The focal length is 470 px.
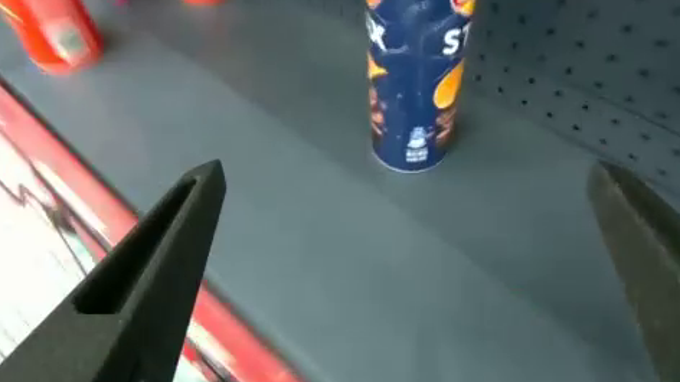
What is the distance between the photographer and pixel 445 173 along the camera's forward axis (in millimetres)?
389

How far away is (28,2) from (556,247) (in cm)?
48.4

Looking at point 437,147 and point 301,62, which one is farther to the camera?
point 301,62

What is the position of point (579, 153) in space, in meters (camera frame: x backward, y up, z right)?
(-0.394, 0.032, 0.207)

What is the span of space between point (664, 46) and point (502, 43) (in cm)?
12.2

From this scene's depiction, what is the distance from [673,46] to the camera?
311 millimetres

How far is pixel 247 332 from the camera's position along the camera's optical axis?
1.040ft

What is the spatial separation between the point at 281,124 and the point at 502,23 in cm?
20.8

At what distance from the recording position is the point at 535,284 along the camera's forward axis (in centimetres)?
32.6

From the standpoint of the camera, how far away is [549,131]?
410 millimetres

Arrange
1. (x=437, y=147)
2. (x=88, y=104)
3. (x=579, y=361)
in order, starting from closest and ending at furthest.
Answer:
(x=579, y=361)
(x=437, y=147)
(x=88, y=104)

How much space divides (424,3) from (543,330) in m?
0.22

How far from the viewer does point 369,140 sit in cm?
41.7

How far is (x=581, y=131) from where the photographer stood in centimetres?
39.0

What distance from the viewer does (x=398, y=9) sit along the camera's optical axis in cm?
26.5

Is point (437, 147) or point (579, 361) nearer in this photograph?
point (579, 361)

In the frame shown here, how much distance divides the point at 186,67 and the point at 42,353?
450mm

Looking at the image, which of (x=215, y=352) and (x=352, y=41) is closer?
(x=215, y=352)

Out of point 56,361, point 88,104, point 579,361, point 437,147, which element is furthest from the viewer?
point 88,104

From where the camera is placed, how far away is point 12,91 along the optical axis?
0.48 meters

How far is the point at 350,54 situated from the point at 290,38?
0.233 ft

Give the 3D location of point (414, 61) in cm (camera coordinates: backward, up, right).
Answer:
(-29.2, 8.0, 4.7)

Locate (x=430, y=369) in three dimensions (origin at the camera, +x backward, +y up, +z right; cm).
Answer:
(-29.3, -11.2, 5.7)
